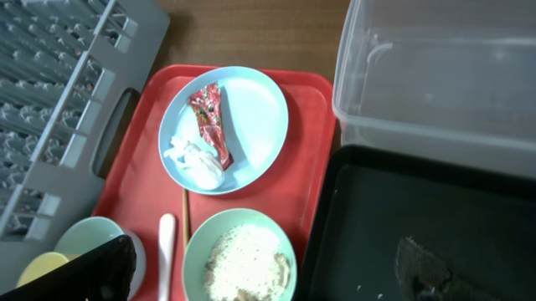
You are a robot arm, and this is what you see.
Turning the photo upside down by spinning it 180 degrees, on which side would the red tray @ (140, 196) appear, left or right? Right
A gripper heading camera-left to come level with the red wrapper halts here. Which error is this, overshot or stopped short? Stopped short
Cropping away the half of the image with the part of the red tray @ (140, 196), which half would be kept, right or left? Right
